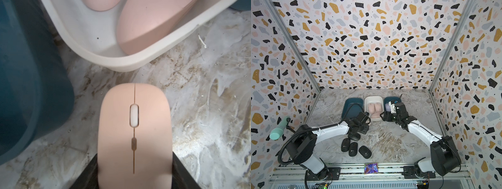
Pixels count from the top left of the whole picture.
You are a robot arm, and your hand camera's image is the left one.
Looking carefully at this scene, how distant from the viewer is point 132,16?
10.5 centimetres

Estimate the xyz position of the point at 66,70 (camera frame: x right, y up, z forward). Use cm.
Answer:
(-7.5, 2.8, 14.2)

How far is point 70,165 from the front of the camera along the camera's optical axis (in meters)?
0.137

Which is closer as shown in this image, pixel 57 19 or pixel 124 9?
pixel 57 19

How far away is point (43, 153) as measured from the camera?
0.141 metres

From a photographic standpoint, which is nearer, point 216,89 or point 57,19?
point 57,19

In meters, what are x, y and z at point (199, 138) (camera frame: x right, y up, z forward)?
(0.092, -0.052, 0.124)

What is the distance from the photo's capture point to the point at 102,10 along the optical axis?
12.8 cm

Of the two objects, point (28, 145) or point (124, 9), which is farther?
point (124, 9)

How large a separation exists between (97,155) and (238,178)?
0.174m

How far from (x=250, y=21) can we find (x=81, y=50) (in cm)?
20.1

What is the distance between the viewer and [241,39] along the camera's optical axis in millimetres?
126

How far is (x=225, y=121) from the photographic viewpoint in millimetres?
122

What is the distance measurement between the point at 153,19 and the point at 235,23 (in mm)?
116

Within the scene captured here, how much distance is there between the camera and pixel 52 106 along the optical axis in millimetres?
93

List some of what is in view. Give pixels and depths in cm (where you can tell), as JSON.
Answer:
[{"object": "white box", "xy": [129, 65]}, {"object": "pale pink mouse", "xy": [134, 131], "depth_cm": 6.9}]

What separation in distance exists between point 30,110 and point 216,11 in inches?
8.25

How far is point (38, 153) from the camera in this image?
14.1 cm
